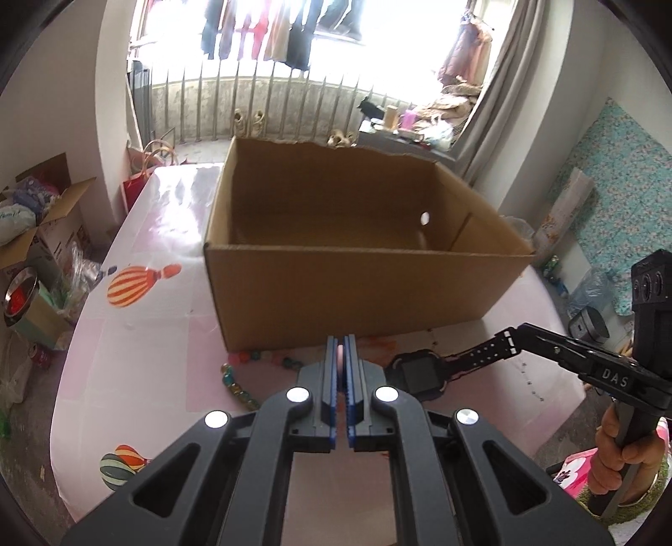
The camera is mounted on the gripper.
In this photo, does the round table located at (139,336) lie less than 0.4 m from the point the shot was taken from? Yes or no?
Yes.
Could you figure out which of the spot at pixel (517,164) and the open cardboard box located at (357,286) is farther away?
The spot at pixel (517,164).
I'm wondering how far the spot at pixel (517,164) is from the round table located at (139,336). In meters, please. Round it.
1.81 m.
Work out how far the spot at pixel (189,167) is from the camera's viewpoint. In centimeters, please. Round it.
42 cm.
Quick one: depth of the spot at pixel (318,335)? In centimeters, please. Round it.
20 cm.
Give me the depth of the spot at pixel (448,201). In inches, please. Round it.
13 in.
